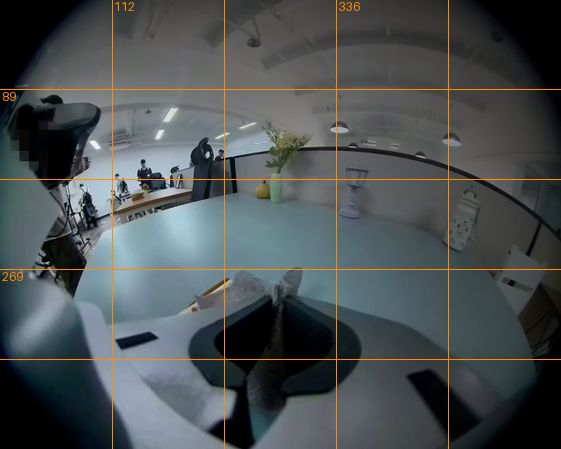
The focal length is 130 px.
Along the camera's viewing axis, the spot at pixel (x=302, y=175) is 23.1 in out.
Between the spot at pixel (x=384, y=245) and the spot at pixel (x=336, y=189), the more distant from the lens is the spot at pixel (x=336, y=189).
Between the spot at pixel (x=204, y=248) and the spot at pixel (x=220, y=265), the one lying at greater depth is the spot at pixel (x=204, y=248).
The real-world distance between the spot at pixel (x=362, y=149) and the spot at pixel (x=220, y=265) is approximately 23.1 in.
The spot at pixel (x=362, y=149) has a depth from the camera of 16.4 in.
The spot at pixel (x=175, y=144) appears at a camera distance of 138.8 in.
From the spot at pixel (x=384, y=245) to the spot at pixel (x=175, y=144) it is 238.4 in.
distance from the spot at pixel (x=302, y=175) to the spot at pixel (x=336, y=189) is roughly 6.7 in
